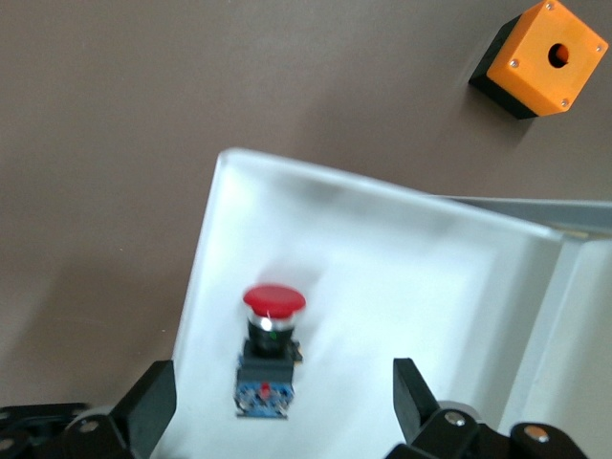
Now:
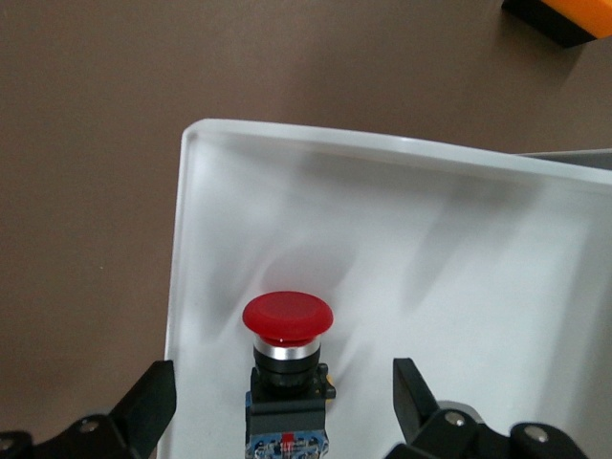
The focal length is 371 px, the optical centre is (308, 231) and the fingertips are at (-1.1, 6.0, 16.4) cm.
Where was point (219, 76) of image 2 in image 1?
[238, 109]
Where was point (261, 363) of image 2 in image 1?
[251, 331]
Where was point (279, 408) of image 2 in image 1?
[261, 364]
